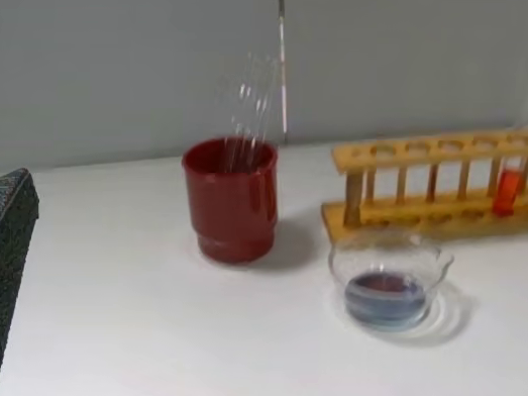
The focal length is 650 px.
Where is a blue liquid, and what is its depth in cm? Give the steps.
Position in the image: (384, 292)
Edges: (345, 299), (426, 299)
Apparent size = 426 - 345 = 81 px
Real size ≈ 6.1 cm
Distance from the camera = focal length * real size / apparent size = 650 * 6.1 / 81 = 49.0 cm
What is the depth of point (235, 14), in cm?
68.9
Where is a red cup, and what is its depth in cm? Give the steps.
Position in the image: (231, 196)
Edges: (229, 138), (229, 263)
Apparent size = 263 - 138 = 125 px
Real size ≈ 11.1 cm
Distance from the camera = focal length * real size / apparent size = 650 * 11.1 / 125 = 57.7 cm
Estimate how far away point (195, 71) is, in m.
0.719
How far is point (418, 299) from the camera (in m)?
0.495
